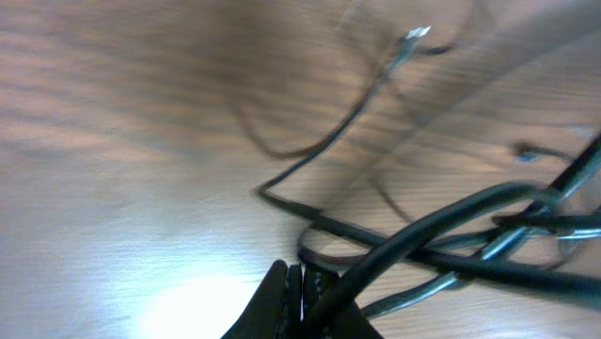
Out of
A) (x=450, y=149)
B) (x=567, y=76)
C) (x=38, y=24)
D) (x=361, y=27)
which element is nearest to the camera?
(x=38, y=24)

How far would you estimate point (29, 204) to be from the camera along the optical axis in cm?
17.5

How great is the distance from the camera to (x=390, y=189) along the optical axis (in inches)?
9.84

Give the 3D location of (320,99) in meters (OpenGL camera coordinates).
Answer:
(0.015, 0.053, -0.230)

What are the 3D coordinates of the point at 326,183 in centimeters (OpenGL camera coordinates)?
(2.0, -1.0, -23.2)

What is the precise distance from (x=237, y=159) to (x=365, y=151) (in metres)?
0.100

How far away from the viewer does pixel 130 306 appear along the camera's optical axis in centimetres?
19.0

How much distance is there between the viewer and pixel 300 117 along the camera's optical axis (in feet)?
0.740

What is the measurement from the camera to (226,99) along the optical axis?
0.685 ft

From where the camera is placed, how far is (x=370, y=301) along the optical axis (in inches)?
9.73

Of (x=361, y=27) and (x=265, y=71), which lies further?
(x=361, y=27)

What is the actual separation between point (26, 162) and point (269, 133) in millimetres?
143

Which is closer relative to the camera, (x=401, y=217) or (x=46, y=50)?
(x=46, y=50)

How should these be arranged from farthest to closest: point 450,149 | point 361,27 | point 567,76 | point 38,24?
point 567,76 → point 450,149 → point 361,27 → point 38,24

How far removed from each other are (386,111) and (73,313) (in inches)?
9.96

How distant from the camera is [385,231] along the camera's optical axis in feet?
0.814

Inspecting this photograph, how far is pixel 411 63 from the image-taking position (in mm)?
256

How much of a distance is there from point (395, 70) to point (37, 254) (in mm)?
276

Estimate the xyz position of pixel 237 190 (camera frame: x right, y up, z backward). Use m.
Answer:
(-0.043, -0.015, -0.211)

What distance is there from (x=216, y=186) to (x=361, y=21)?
170 millimetres

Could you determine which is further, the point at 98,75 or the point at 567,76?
the point at 567,76

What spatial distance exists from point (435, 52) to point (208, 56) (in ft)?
0.629

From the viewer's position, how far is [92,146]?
0.184 meters
